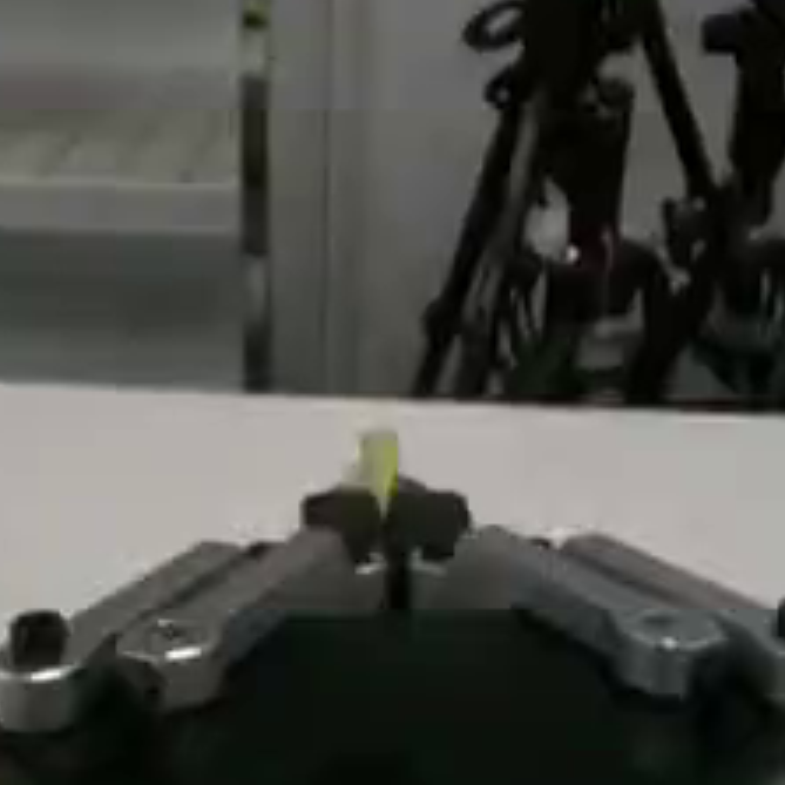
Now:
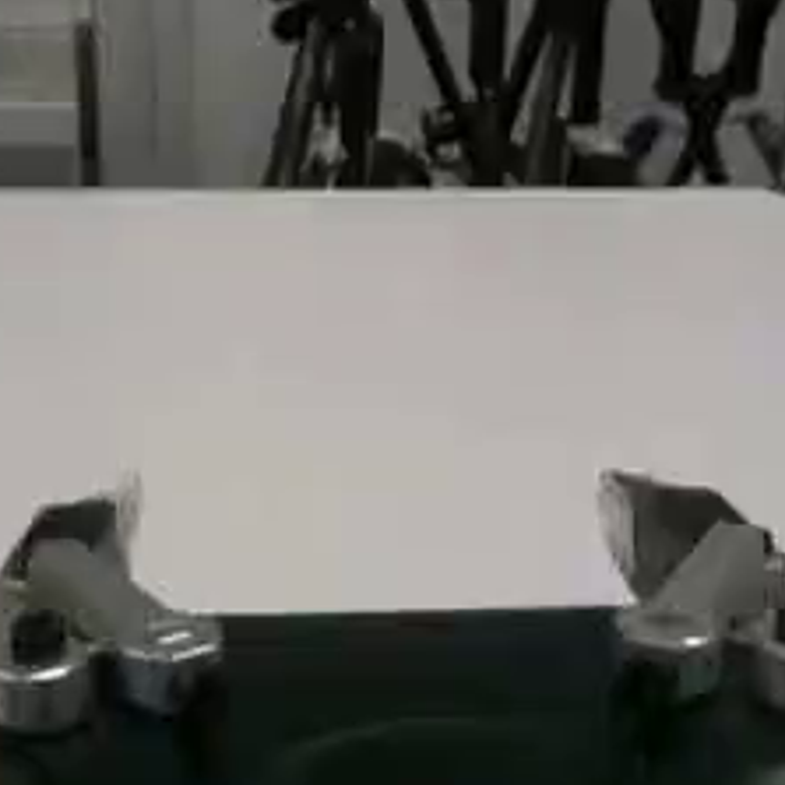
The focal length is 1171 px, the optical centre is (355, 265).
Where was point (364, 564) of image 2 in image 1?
out of view
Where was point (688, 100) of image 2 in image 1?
out of view
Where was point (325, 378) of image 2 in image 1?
out of view
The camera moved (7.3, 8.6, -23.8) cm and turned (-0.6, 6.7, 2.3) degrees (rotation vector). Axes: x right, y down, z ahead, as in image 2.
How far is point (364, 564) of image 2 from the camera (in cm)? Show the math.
Match in image 1: out of view, so can't triangulate
Depth by eye ≈ 34.5 cm
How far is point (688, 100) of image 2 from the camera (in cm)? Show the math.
Match in image 1: out of view, so can't triangulate
Depth by eye ≈ 136.2 cm
